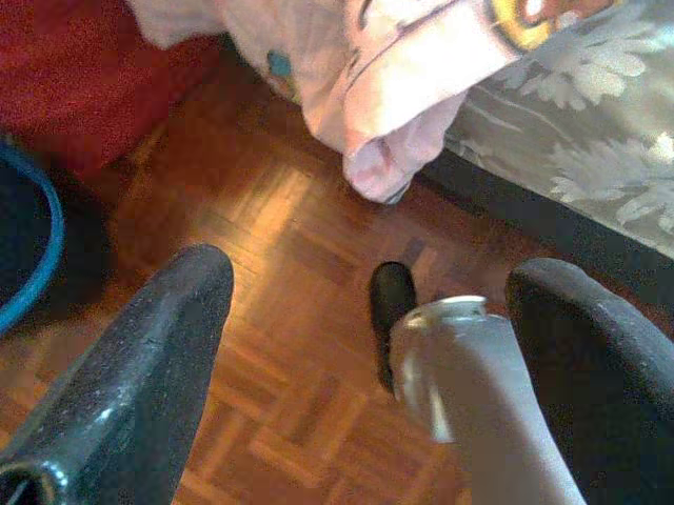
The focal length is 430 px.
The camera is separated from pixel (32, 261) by 44.7 centimetres.
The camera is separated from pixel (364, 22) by 21.6 centimetres.
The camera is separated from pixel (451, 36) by 20.6 centimetres.
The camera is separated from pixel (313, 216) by 65.1 centimetres.
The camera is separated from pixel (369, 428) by 64.2 centimetres.
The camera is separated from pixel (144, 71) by 51.3 centimetres.
